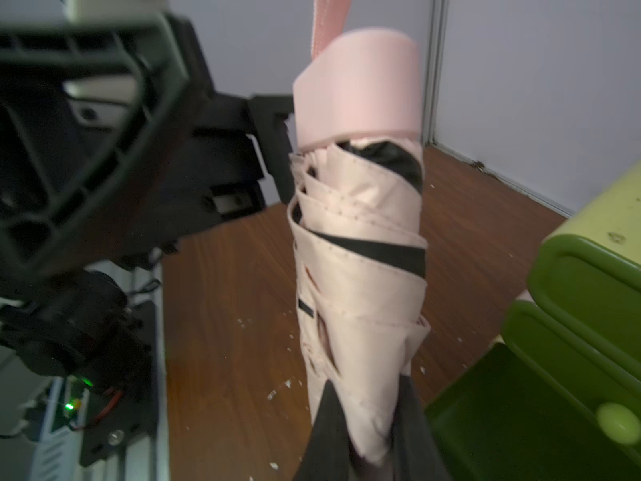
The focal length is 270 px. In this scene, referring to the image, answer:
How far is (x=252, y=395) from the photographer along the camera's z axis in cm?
35.4

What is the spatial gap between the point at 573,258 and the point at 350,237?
7.31 inches

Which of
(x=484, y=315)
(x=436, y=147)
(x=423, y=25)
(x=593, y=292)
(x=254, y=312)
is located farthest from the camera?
(x=436, y=147)

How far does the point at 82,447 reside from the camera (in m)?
0.342

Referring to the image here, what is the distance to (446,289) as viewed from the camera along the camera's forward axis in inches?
16.43

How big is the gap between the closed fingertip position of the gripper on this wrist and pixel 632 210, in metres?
0.229

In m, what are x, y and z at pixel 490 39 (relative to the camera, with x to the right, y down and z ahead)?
(0.350, -0.387, 0.511)

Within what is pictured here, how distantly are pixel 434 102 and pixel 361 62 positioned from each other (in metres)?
0.775

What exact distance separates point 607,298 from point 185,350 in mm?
480

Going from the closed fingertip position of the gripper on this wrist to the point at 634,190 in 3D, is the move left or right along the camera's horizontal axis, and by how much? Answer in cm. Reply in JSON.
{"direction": "right", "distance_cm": 22.5}

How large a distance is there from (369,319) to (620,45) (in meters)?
0.578

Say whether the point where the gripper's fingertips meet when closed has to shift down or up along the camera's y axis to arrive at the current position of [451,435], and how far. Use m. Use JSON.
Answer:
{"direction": "down", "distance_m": 0.142}

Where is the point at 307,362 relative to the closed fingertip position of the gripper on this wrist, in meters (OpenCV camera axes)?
(-0.017, -0.010, 0.002)

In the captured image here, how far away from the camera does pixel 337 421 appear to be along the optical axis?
0.231ft

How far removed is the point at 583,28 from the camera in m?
0.370

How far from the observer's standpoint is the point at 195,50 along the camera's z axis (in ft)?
0.229

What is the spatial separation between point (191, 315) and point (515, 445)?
466 millimetres

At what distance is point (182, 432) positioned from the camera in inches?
13.41

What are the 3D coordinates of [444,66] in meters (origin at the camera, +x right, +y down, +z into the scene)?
(0.312, -0.406, 0.637)

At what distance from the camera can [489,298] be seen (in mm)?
391

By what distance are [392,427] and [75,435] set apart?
1.484 feet

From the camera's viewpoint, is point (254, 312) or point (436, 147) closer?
point (254, 312)

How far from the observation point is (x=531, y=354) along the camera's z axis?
0.709ft

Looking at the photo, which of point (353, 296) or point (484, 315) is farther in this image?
point (484, 315)

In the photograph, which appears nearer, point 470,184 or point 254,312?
point 254,312

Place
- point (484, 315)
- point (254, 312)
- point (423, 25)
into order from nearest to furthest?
1. point (484, 315)
2. point (254, 312)
3. point (423, 25)

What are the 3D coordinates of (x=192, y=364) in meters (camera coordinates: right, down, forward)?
(-0.175, 0.163, 0.404)
